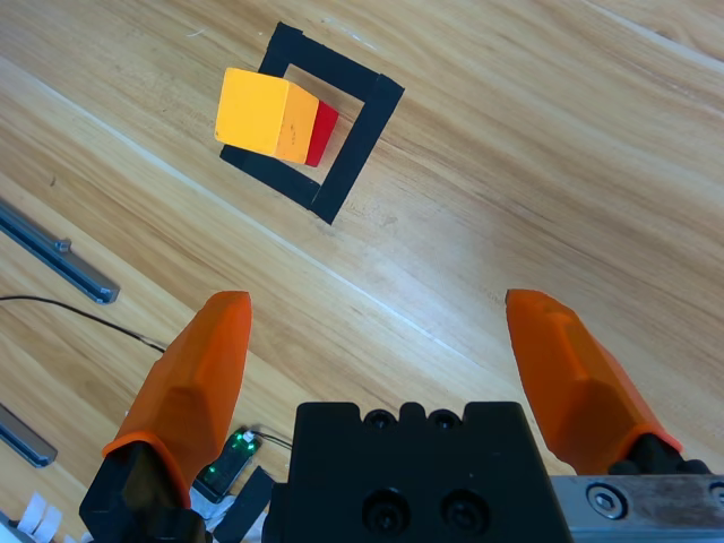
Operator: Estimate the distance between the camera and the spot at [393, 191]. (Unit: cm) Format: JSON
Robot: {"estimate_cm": 29.7}
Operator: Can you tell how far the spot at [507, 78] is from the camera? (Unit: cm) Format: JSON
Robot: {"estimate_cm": 26.7}
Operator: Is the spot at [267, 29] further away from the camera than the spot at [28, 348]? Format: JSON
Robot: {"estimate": false}
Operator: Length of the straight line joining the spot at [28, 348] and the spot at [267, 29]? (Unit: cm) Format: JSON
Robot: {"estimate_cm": 36.3}
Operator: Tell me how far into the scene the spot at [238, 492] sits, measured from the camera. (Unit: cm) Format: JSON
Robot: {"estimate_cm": 36.9}
